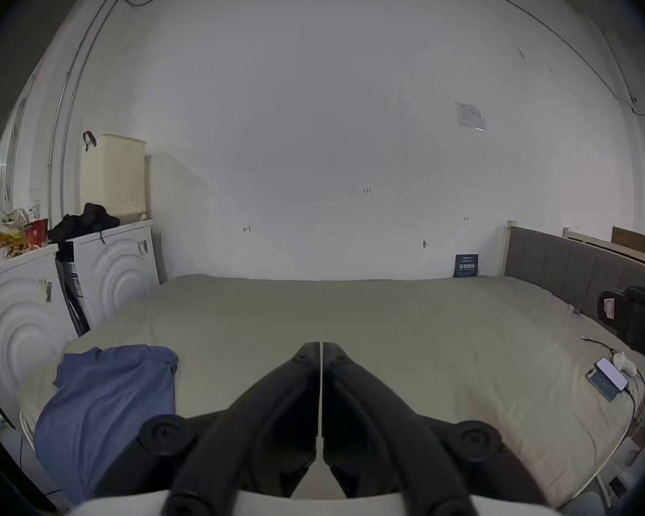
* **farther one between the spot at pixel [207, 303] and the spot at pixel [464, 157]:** spot at pixel [464, 157]
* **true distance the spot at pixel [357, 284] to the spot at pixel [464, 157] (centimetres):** 95.6
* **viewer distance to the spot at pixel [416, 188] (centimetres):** 108.5
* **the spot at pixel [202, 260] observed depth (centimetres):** 120.9
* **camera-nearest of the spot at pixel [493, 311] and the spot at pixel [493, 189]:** spot at pixel [493, 311]
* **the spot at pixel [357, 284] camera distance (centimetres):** 108.6
